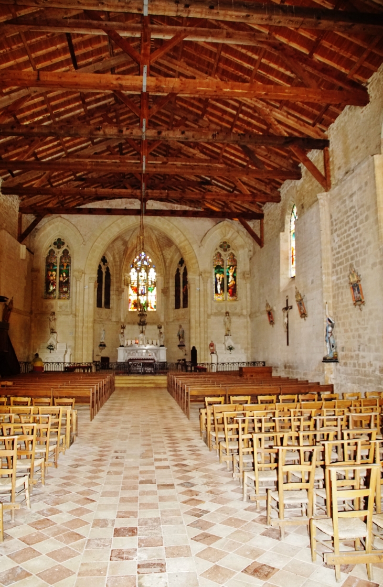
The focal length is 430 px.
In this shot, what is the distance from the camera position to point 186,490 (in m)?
5.21

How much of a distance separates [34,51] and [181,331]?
17311 millimetres

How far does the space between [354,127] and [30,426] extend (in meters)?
10.3

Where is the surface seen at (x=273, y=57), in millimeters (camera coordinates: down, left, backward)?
(-5859, -2040, -10656)

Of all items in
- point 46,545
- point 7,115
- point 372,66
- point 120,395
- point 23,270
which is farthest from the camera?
point 23,270

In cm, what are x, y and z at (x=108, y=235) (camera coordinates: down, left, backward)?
(-321, 458, -2378)

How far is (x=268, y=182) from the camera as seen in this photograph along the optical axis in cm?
1780

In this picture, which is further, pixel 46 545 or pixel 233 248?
pixel 233 248

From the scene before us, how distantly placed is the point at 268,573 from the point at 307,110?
11.8 metres

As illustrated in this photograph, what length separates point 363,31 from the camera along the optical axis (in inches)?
329

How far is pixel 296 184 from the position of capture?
1556 centimetres

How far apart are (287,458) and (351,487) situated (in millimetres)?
741

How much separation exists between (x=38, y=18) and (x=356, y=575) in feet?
36.2

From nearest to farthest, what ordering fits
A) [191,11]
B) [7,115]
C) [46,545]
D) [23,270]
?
[46,545] < [191,11] < [7,115] < [23,270]

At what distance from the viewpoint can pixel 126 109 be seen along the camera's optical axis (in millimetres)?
15742

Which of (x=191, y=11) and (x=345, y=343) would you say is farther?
(x=345, y=343)

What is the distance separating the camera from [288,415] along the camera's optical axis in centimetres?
611

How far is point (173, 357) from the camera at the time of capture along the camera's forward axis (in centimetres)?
2645

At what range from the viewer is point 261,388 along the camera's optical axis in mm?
9906

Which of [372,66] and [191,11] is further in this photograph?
[372,66]

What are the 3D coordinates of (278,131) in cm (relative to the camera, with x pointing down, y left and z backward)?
(-494, -264, -1305)

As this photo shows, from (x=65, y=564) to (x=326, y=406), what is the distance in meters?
4.72

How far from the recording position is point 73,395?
32.8 feet
